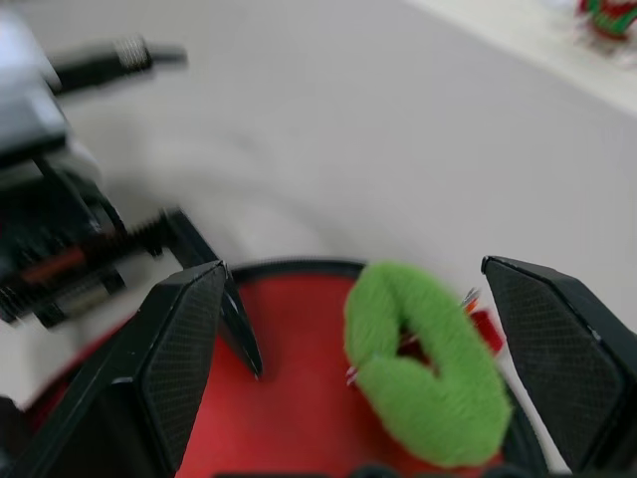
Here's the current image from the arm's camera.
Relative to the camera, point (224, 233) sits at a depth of 22.2 cm.
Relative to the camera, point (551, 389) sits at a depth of 7.5 cm.
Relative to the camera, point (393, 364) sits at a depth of 14.2 cm.
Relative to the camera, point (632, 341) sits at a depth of 6.3 cm.
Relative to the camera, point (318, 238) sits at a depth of 22.6 cm.
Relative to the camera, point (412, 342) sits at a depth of 16.2 cm.
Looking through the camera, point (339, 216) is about 23.7 cm away.
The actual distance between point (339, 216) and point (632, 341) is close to 18.0 cm.
